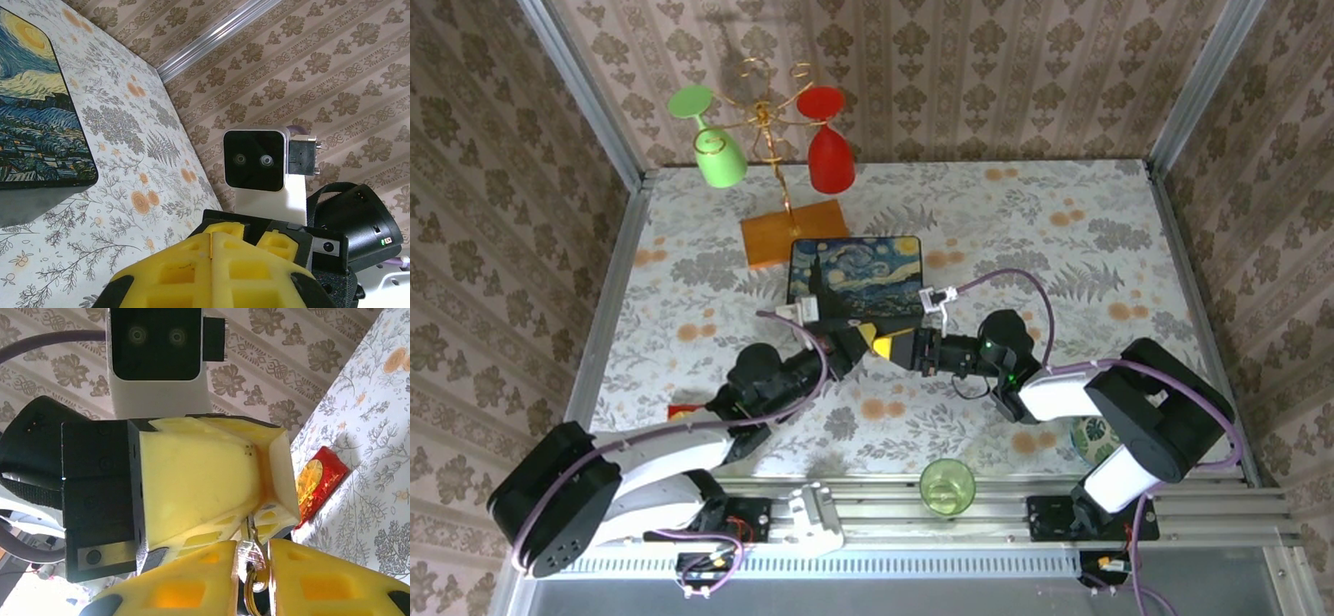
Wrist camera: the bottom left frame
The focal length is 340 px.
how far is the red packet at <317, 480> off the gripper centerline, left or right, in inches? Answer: 3.6 in right, roughly.
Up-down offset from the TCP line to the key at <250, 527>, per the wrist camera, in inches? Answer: Target offset 0.4 in up.
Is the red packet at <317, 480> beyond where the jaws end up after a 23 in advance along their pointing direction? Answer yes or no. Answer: no
